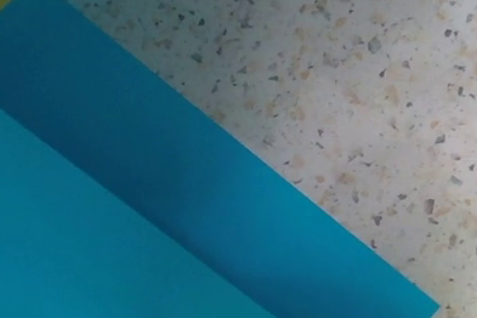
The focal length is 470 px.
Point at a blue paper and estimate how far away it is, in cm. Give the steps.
Position in the image: (41, 61)
Opposite edges: (158, 227), (230, 137)
Apparent span = sqrt((230 - 158)**2 + (227 - 137)**2) = 115 px
True span ~ 3.1 cm
Depth = focal length * true span / apparent span = 470 * 3.1 / 115 = 12.7 cm
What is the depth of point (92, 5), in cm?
12.5
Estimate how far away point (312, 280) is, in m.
0.12
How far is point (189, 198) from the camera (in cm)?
12.4
